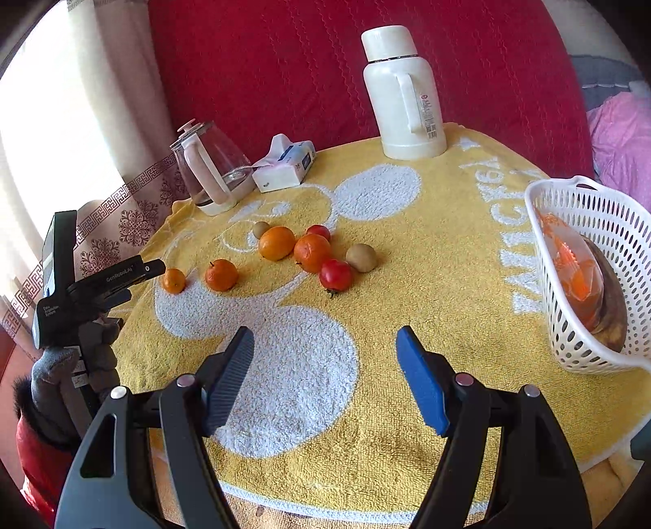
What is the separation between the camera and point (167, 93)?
0.765m

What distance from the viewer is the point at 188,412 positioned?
0.061m

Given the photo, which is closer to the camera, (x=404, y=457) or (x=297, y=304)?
(x=404, y=457)

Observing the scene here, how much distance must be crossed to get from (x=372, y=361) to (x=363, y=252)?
10.0cm

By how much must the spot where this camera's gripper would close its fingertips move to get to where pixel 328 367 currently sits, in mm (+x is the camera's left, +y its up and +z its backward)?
(-3, -40, -51)

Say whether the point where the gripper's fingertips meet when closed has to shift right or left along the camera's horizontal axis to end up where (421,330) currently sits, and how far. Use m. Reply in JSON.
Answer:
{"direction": "right", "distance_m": 0.074}

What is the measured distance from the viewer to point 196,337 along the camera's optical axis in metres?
0.249

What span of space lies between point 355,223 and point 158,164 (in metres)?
0.915

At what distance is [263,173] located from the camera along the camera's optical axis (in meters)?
0.444

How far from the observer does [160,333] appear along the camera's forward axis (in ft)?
0.891

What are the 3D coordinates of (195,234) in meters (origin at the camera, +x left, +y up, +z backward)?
(0.250, 0.065, -0.447)

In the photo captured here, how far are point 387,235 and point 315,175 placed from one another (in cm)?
25.5

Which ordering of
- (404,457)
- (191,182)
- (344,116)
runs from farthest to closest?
(344,116)
(191,182)
(404,457)

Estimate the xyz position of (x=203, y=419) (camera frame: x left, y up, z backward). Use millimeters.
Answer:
(39, -50, -64)

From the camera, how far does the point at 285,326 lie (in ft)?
0.728

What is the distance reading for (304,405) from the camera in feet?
0.531

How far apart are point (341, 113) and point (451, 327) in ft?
2.605

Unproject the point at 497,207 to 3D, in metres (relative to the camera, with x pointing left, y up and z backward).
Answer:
(-0.204, 0.069, -0.233)

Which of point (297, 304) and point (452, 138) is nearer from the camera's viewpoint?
point (297, 304)

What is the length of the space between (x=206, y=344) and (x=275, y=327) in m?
0.084

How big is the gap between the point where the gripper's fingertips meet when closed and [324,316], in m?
0.088

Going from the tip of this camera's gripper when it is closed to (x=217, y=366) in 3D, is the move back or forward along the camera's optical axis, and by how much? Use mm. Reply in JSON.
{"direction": "back", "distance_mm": 43}

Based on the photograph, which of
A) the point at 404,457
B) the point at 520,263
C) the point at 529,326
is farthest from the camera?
the point at 520,263

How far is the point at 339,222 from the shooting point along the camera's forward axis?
313 mm

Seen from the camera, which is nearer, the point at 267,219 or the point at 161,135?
the point at 267,219

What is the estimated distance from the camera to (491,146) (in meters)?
0.345

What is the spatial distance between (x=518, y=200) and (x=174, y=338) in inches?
17.68
